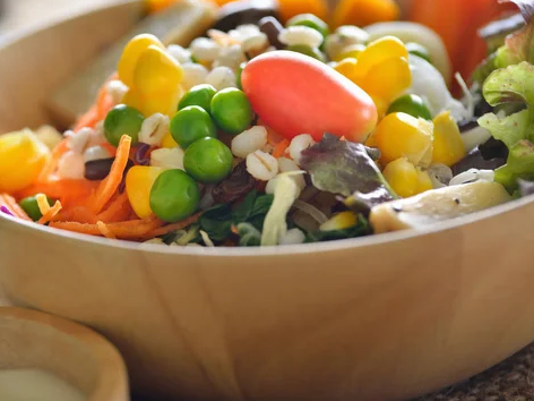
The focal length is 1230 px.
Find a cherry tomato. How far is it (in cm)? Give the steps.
Location: (307, 97)
Opposite edges: (242, 73), (376, 124)
Size in pixels = √((376 − 242)² + (124 − 73)²) = 143 px
True size ≈ 2.4 cm
Distance = focal length × true size / size in pixels = 1230 × 2.4 / 143 = 20.6 cm
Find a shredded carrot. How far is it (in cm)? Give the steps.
Location: (112, 176)
Opposite edges: (95, 213), (130, 137)
Size in pixels = √((130 − 95)² + (213 − 137)²) = 84 px
True size ≈ 1.5 cm
Distance = focal length × true size / size in pixels = 1230 × 1.5 / 84 = 22.0 cm
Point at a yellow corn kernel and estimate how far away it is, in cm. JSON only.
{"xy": [15, 160], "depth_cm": 23.9}
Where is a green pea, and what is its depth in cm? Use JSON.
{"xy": [174, 196], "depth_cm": 21.0}
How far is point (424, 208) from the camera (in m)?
0.19
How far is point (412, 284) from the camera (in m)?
0.18
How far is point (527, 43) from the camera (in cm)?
22.5
